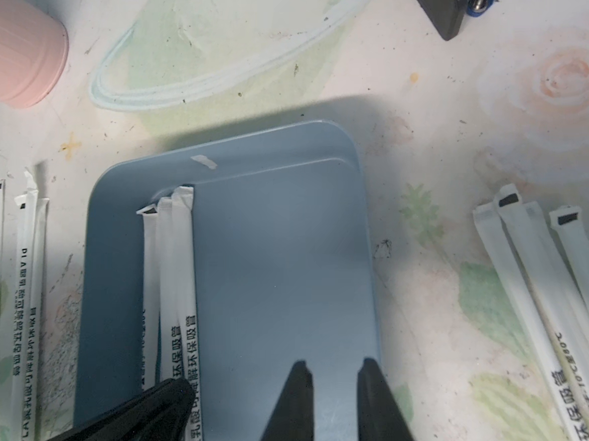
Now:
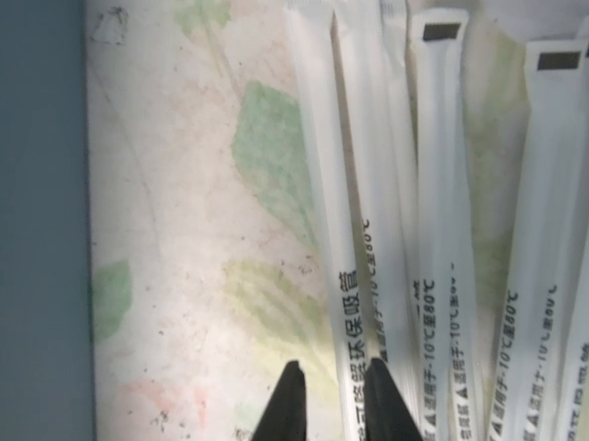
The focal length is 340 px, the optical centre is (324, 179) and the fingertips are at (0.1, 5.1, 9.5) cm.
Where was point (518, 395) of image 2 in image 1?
out of view
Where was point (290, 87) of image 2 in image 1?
[485, 261]
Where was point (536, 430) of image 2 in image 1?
out of view
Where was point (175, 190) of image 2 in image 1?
[430, 333]
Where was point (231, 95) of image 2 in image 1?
[452, 272]
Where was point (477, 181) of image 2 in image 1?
out of view
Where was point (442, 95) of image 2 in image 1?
[582, 250]
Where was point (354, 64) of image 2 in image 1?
[523, 245]
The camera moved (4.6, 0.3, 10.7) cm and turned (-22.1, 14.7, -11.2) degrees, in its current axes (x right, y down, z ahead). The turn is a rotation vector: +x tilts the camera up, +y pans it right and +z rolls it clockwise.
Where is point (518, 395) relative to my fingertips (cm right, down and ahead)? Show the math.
Match in image 1: out of view, so can't triangulate
Estimated depth ~ 11.1 cm
Right of the camera ~ 6.3 cm
Down from the camera ~ 6.6 cm
Offset = (right, down, depth) - fingertips = (6.3, 6.6, 11.1) - (0.1, 5.1, 9.5) = (6.2, 1.5, 1.6) cm
If I closed now, would that point be between the fingertips? no
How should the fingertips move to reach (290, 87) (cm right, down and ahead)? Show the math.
Match in image 1: (485, 261)
Lens distortion: small
Corrected for the turn = (485, 261) rotated by (22.1, -14.7, 11.2) degrees = (380, 146)
Disparity in x = 380 - 290 = 90 px
Pixels from centre = 380 - 324 = 56 px
Depth = (focal length * move right - pixels from centre * move ahead) / disparity = (340 * 4.6 - 56 * 10.7) / 90 = (1564 - 599.2) / 90 = 964.8 / 90 = 10.7 cm
Right of the camera ~ -1.1 cm
Down from the camera ~ -2.7 cm
Offset = (right, down, depth) - fingertips = (-1.1, -2.7, 10.7) - (0.1, 5.1, 9.5) = (-1.2, -7.8, 1.2) cm
If I closed now, would that point be between the fingertips? no
